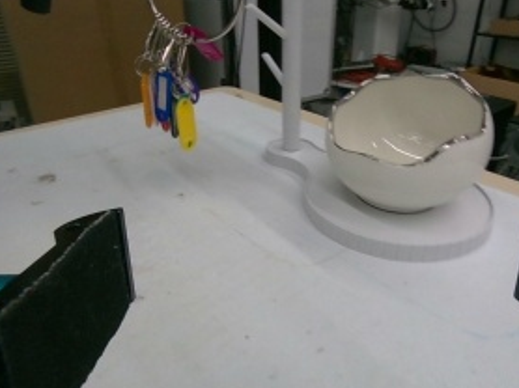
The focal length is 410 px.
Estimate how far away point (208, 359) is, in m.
0.234
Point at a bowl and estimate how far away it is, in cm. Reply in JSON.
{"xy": [409, 142], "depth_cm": 38.5}
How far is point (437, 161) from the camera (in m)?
0.288
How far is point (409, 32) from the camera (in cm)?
354.8
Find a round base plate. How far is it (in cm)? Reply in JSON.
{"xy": [406, 228], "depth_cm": 32.5}
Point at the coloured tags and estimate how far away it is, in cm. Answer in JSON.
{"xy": [168, 96], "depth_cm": 35.5}
